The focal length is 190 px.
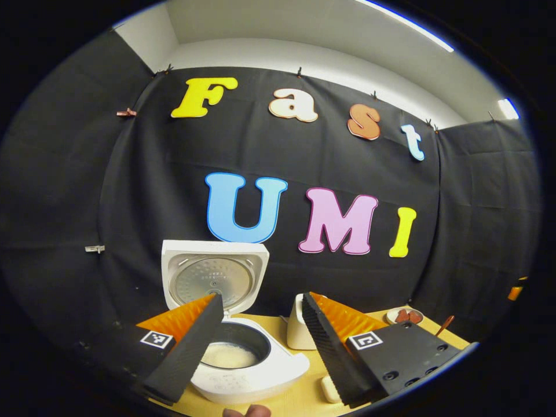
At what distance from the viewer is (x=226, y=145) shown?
0.704 metres

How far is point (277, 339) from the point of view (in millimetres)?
510

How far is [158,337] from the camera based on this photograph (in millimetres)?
55

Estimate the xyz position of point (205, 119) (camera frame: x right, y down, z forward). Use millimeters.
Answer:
(-313, -453, 691)

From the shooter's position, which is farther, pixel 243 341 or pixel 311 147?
pixel 311 147

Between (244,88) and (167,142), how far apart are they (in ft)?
1.576

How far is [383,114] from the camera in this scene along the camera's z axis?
84.6 centimetres

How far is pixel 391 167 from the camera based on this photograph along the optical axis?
82.1 centimetres

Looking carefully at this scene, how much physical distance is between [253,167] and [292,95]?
1.642 ft

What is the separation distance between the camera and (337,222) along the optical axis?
30.18 inches

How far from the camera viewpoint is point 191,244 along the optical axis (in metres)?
0.323

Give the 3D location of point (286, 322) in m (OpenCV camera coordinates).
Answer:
(0.050, 0.542, 0.640)

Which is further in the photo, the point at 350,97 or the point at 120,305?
the point at 350,97

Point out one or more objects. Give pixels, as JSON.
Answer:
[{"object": "ceiling strip light", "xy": [424, 32]}]

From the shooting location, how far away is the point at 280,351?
1.001ft

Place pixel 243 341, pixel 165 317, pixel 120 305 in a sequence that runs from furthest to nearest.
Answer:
pixel 120 305, pixel 243 341, pixel 165 317

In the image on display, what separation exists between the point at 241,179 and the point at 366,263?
711 mm

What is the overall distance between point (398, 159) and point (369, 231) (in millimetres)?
488
